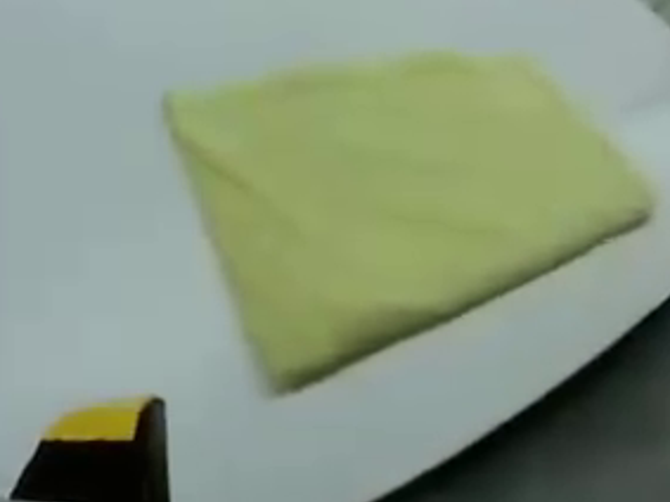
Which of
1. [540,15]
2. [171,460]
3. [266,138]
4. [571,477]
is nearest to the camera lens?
[171,460]

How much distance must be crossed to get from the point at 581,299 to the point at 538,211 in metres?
0.07

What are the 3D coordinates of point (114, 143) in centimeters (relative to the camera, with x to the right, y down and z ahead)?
(-15.2, -6.7, 31.3)

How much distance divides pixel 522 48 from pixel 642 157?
0.18 meters

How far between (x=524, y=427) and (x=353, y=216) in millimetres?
167

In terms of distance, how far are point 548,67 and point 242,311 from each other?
423 millimetres

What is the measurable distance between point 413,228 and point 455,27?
290 millimetres

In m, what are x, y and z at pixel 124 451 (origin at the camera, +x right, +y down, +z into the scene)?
(-0.041, 0.038, 0.084)

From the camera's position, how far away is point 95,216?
0.28 m

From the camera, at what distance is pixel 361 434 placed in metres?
0.25

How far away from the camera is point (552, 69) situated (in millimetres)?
486

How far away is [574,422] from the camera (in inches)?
11.05

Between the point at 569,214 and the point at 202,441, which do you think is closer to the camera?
the point at 202,441

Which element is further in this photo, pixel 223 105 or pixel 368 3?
pixel 368 3

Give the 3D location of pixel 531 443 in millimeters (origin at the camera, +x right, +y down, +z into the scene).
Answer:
(111, 119, 268)

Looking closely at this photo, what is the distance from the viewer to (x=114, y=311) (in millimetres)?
256

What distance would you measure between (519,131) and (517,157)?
1.36 inches

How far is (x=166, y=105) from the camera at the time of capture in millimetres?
339

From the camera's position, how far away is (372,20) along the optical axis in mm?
456

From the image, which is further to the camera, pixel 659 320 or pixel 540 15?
pixel 540 15

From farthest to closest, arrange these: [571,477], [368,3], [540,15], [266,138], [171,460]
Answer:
[540,15], [368,3], [266,138], [571,477], [171,460]

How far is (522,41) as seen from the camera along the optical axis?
504 millimetres

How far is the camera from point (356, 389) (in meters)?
0.26
